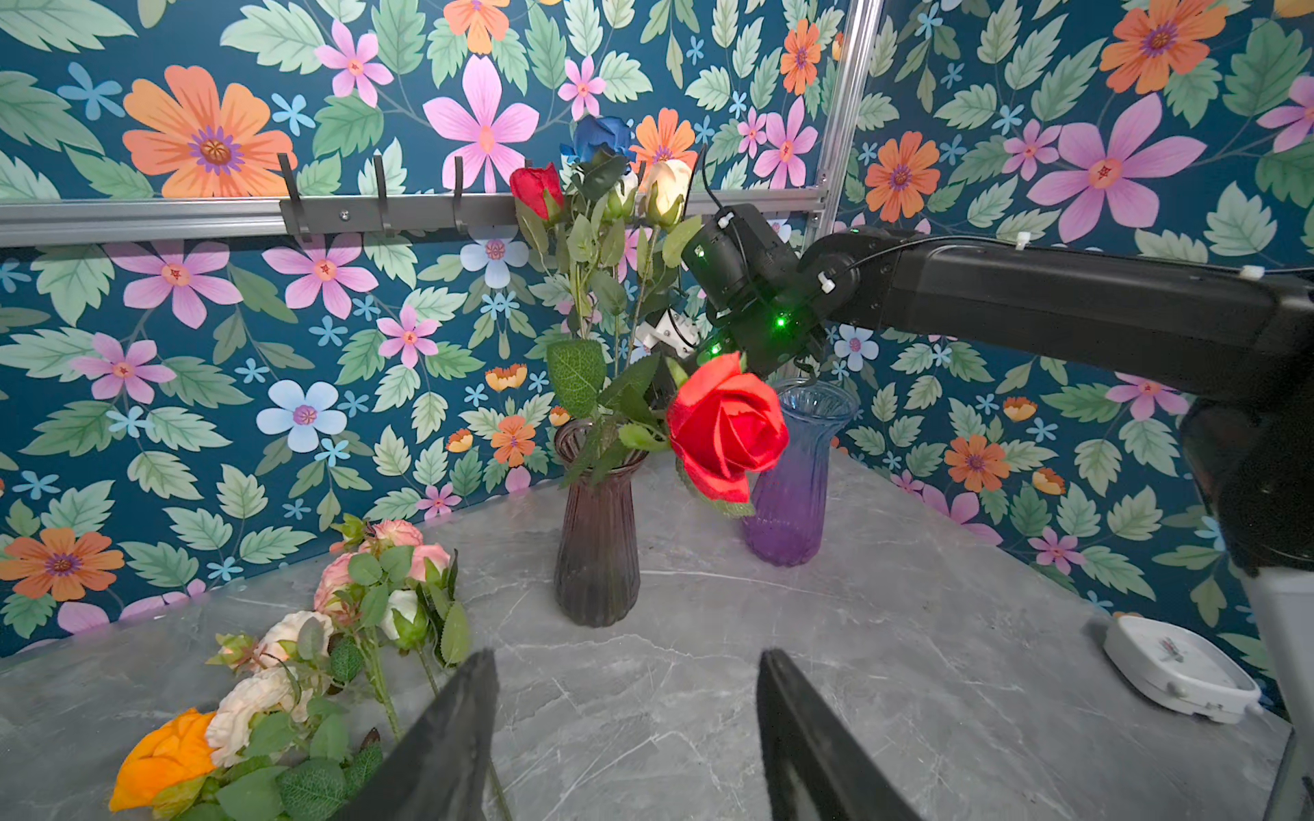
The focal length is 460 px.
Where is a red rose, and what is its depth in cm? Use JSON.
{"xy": [536, 183], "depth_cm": 45.5}
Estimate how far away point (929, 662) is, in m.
0.517
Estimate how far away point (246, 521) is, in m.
0.547
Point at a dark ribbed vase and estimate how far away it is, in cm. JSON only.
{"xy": [599, 542], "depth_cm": 49.5}
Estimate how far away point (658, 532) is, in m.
0.666
